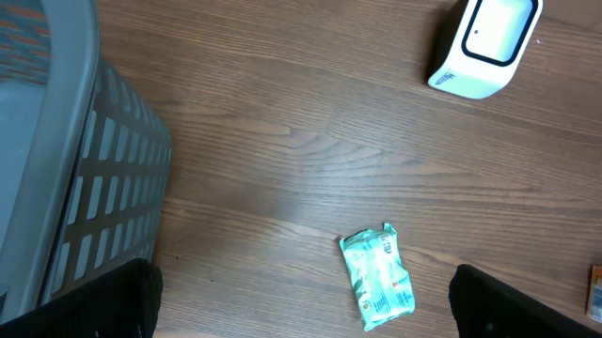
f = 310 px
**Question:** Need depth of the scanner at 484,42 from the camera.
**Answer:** Approximately 365 mm.

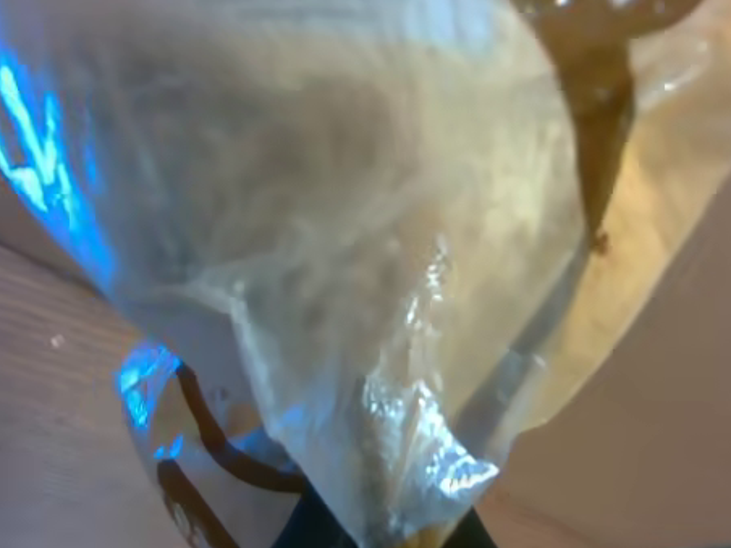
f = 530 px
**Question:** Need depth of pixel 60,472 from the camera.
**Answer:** Approximately 283 mm.

